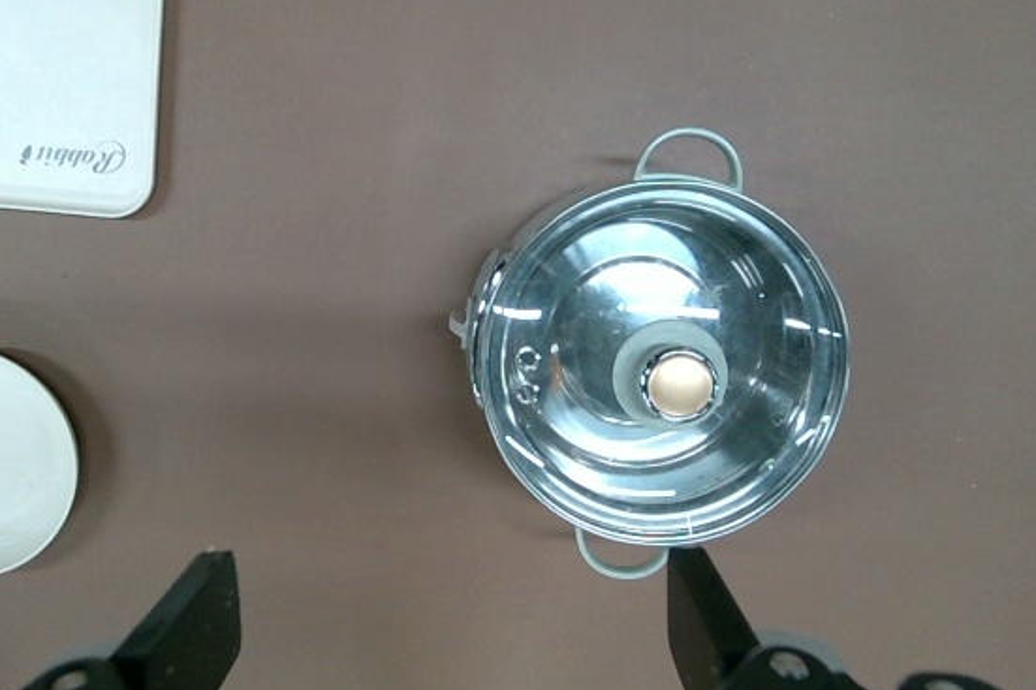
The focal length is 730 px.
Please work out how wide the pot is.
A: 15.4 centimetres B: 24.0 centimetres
B

